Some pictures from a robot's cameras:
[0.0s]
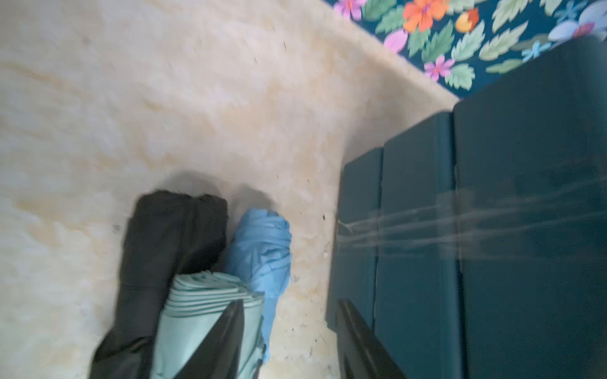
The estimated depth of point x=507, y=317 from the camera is 4.5 inches.
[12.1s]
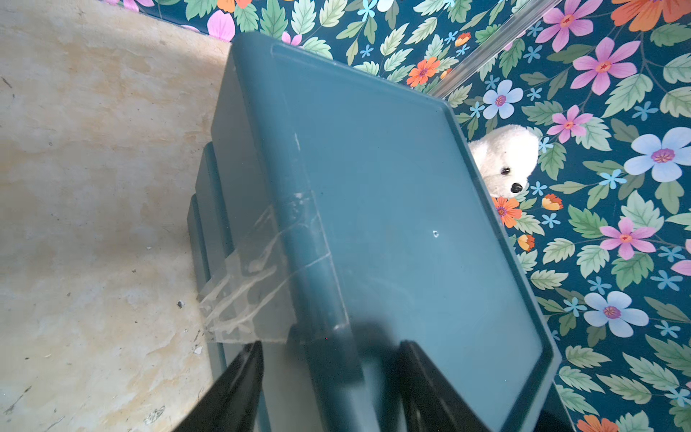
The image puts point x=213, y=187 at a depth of 6.2 inches.
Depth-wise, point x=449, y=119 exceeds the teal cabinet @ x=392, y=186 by 2.7 inches.
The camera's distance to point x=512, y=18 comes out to 22.0 inches.
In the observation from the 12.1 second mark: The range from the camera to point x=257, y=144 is 4.0 inches.
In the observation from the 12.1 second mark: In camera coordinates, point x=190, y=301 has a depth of 9.8 inches.
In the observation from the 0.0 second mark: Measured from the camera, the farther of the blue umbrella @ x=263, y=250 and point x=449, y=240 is the blue umbrella @ x=263, y=250.
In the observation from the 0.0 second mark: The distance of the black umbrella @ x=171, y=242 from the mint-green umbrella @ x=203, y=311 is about 2.3 inches.
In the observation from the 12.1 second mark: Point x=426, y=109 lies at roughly 7.5 inches from the camera.
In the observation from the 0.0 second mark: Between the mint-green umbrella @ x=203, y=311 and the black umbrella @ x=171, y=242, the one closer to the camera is the mint-green umbrella.
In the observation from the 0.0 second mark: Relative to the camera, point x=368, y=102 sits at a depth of 14.9 inches.
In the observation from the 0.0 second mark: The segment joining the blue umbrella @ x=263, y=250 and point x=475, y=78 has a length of 23.9 inches.
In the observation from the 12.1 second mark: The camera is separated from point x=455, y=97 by 28.0 inches.
